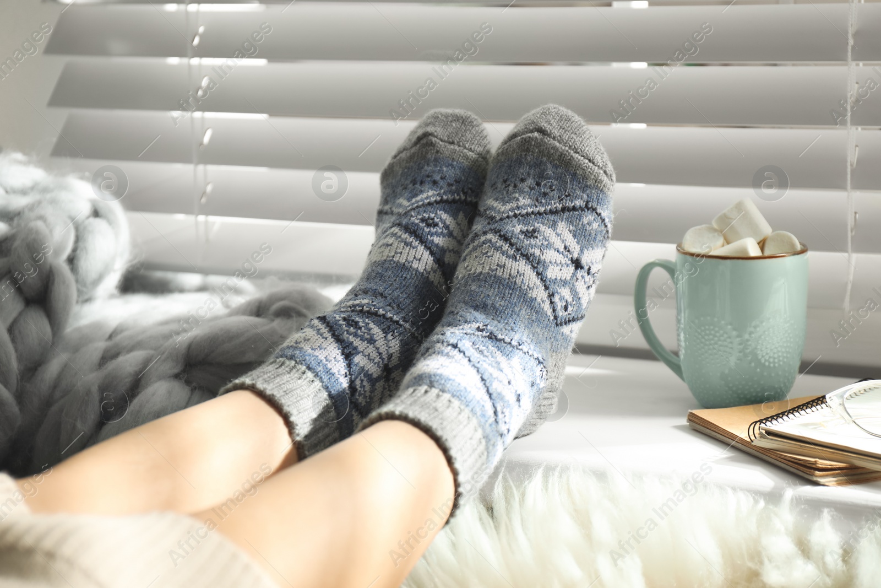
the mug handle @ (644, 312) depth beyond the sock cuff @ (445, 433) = 18.5 cm
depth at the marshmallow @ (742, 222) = 64.1 cm
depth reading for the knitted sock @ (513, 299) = 65.5 cm
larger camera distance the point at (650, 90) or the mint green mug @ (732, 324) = The point at (650, 90)
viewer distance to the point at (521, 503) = 57.7 cm
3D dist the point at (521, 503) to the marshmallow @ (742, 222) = 23.4 cm
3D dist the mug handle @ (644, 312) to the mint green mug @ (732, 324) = 8.0 cm
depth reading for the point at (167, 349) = 64.6 cm
